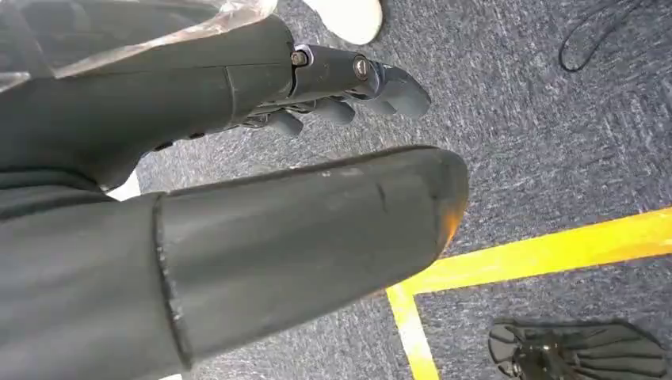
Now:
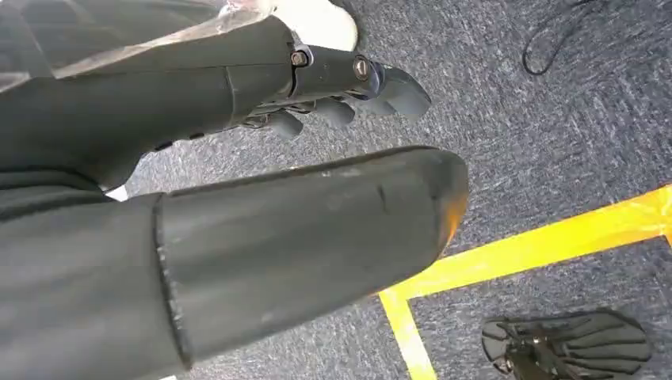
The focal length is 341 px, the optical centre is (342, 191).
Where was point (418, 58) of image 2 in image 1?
[445, 47]
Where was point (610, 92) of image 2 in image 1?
[650, 95]
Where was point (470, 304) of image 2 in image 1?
[478, 304]
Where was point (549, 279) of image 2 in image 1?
[564, 286]
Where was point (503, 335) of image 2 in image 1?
[511, 338]
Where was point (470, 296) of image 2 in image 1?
[479, 296]
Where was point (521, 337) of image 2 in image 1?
[530, 342]
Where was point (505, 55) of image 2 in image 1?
[539, 49]
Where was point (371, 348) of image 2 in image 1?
[373, 340]
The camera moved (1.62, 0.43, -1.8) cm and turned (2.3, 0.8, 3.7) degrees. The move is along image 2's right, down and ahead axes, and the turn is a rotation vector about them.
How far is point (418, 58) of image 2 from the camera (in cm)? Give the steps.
Same point in image 1: (445, 47)
Lens distortion: small
Corrected for the turn = (445, 47) rotated by (-2.3, -0.8, -3.7) degrees = (429, 57)
Parallax in x = 429 - 418 = 11 px
Pixels from centre = 429 - 342 = 87 px
Depth = (focal length × move right - pixels from centre × move ahead) / parallax = (341 × 1.62 - 87 × (-1.8)) / 11 = (552.42 - (-156.6)) / 11 = 709.02 / 11 = 64.5 cm
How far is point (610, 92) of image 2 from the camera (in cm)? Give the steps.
Same point in image 1: (650, 95)
Lens distortion: small
Corrected for the turn = (650, 95) rotated by (-2.3, -0.8, -3.7) degrees = (632, 92)
Parallax in x = 632 - 610 = 22 px
Pixels from centre = 632 - 342 = 290 px
Depth = (focal length × move right - pixels from centre × move ahead) / parallax = (341 × 1.62 - 290 × (-1.8)) / 22 = (552.42 - (-522)) / 22 = 1074.42 / 22 = 48.8 cm
